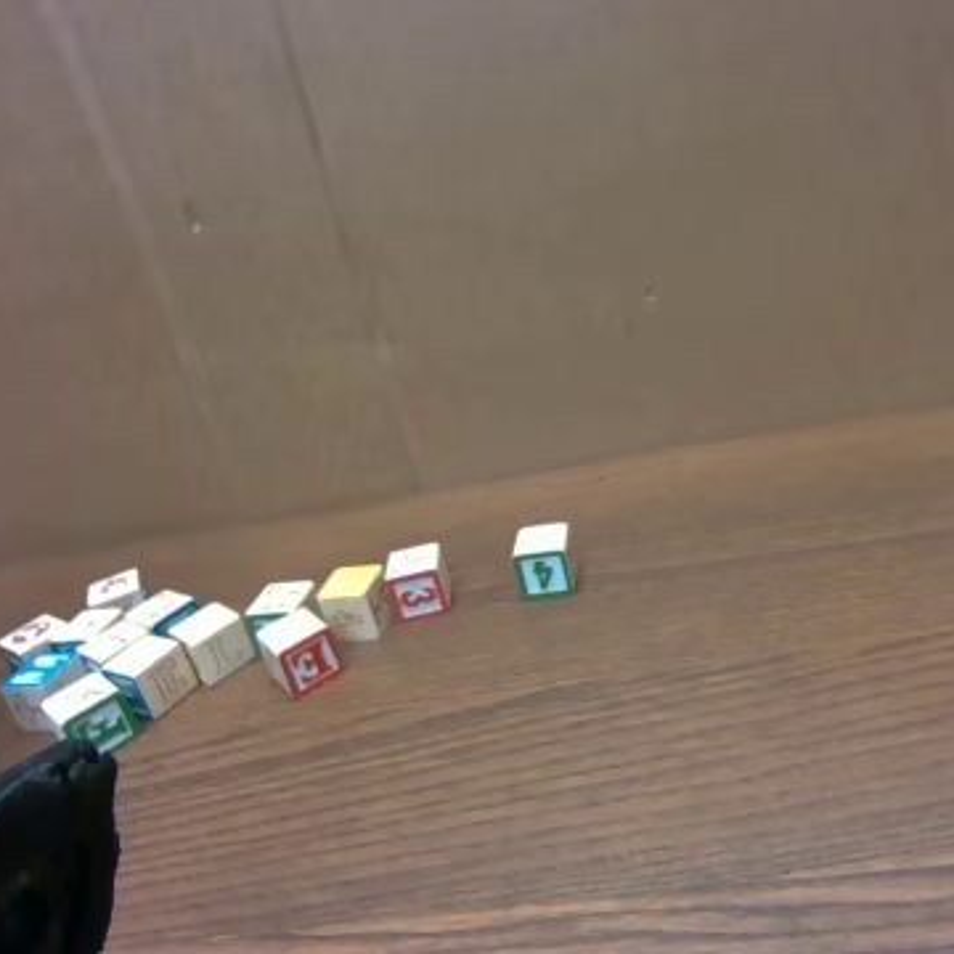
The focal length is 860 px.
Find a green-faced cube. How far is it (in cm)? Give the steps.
Position in the image: (544, 573)
Opposite edges: (539, 525), (547, 598)
Size in the image = √((547 − 539)² + (598 − 525)²) = 73 px
Actual size ≈ 4.1 cm
Distance = focal length × actual size ÷ size in the image = 860 × 4.1 ÷ 73 = 48.3 cm
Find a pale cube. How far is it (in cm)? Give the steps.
Position in the image: (215, 639)
Opposite edges: (196, 610), (235, 670)
Size in the image = √((235 − 196)² + (670 − 610)²) = 72 px
Actual size ≈ 4.0 cm
Distance = focal length × actual size ÷ size in the image = 860 × 4.0 ÷ 72 = 47.8 cm
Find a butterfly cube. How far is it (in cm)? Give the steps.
Position in the image: (414, 568)
Opposite edges: (410, 550), (424, 615)
Size in the image = √((424 − 410)² + (615 − 550)²) = 66 px
Actual size ≈ 3.7 cm
Distance = focal length × actual size ÷ size in the image = 860 × 3.7 ÷ 66 = 48.2 cm
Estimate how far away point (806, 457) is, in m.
0.58
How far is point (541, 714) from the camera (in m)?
0.40
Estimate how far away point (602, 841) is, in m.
0.32
